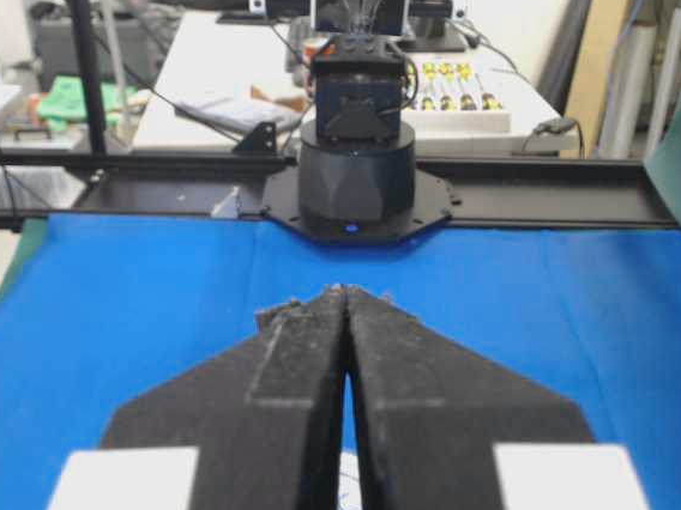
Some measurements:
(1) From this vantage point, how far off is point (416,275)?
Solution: ~71.6cm
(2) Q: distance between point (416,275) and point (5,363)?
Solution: ~35.4cm
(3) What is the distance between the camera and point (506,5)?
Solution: ~242.8cm
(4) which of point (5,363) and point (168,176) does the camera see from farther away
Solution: point (168,176)
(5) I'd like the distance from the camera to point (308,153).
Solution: ~76.3cm
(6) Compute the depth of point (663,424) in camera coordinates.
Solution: ~55.2cm
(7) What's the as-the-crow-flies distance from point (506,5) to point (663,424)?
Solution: ~209.7cm
